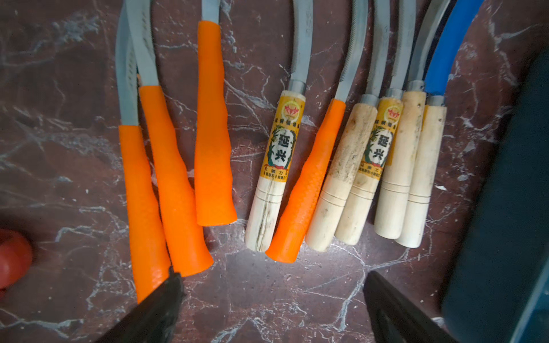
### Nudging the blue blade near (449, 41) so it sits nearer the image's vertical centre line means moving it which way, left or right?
left

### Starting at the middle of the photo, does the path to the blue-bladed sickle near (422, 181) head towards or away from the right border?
towards

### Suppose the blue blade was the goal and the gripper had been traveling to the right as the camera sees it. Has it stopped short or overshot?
stopped short

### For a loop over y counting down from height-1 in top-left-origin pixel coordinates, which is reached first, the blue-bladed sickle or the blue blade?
the blue-bladed sickle

